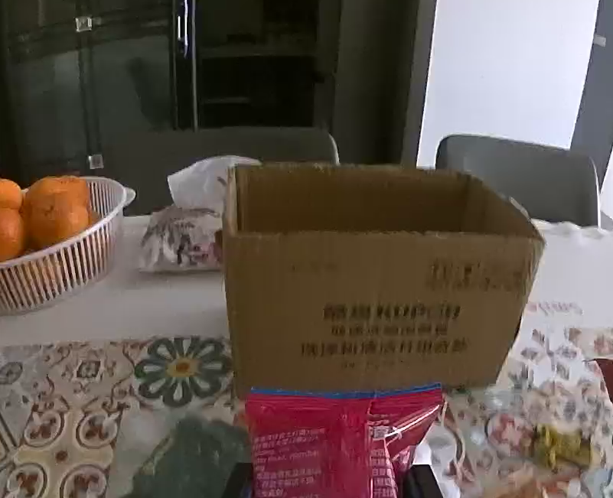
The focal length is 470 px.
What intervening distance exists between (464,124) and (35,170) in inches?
59.62

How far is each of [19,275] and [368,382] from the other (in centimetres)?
38.6

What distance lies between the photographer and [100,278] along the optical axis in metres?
0.533

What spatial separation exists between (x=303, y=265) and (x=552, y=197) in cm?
68.3

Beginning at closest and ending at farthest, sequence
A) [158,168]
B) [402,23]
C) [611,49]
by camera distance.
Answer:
[158,168] < [402,23] < [611,49]

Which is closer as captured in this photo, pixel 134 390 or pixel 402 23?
pixel 134 390

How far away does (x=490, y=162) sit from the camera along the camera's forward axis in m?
0.784

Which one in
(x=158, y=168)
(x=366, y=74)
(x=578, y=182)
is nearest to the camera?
(x=158, y=168)

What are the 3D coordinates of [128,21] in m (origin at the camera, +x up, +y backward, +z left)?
(0.777, -1.342, 0.571)

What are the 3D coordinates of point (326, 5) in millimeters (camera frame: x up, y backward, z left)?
(864, -1495, -56)

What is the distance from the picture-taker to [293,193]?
432mm

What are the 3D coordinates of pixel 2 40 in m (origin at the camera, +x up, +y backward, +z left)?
(0.804, -1.287, 1.045)

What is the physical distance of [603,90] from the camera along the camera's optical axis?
2.660 m

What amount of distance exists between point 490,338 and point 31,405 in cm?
40.2

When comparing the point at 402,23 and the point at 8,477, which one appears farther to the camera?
the point at 402,23

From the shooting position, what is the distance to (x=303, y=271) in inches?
12.12

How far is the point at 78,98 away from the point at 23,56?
280 mm

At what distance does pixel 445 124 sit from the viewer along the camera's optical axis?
148.5cm

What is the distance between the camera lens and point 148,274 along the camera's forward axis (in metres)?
0.544

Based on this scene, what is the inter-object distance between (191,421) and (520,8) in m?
1.563

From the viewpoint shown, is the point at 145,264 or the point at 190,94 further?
the point at 190,94

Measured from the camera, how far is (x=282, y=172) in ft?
1.387

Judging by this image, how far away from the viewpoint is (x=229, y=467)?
0.918 ft
